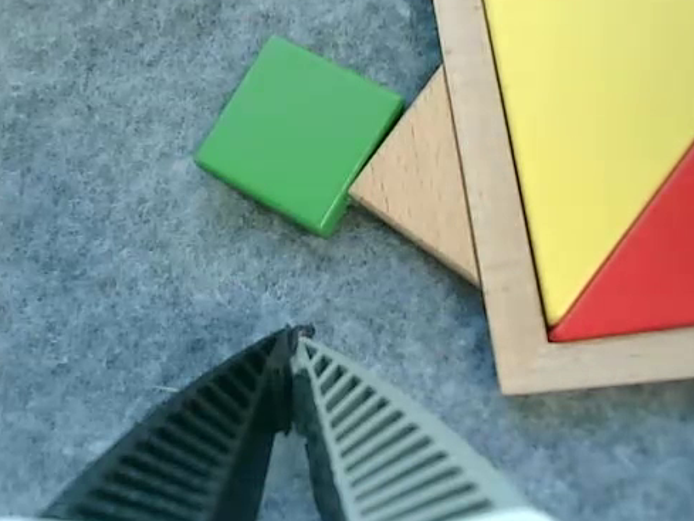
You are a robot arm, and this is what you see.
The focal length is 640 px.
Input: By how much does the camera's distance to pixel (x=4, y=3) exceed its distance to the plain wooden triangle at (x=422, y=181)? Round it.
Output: 4cm
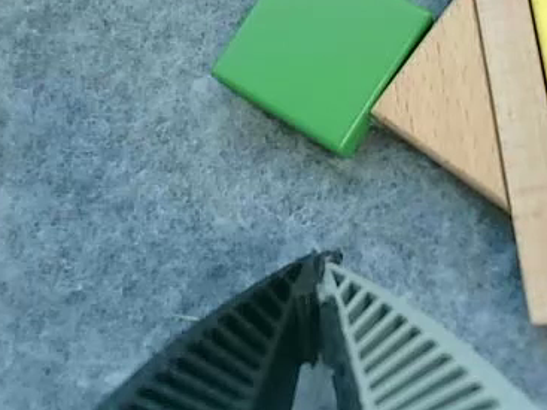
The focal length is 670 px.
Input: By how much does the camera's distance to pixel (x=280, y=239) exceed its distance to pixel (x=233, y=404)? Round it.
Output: 6cm
